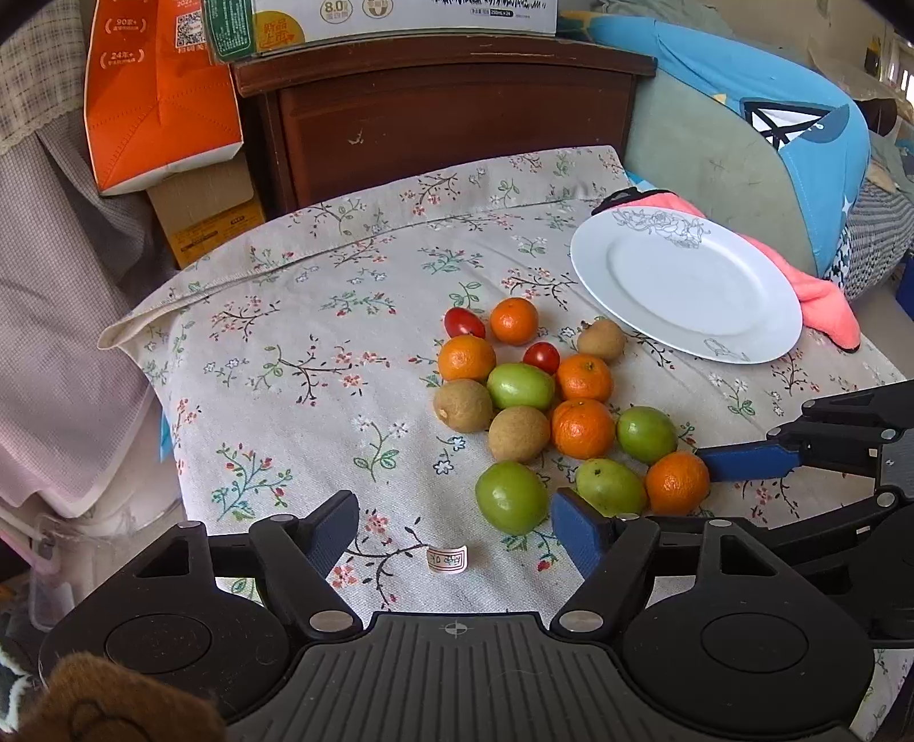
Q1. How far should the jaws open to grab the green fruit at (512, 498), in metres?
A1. It's about 0.032 metres across.

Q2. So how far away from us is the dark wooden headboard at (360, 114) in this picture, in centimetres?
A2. Estimated at 31.6 centimetres.

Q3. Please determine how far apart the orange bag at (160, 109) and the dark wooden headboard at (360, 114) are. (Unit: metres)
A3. That's roughly 0.216 metres.

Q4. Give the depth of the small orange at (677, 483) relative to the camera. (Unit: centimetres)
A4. The depth is 16.7 centimetres.

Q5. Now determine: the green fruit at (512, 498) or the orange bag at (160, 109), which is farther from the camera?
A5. The orange bag is further away.

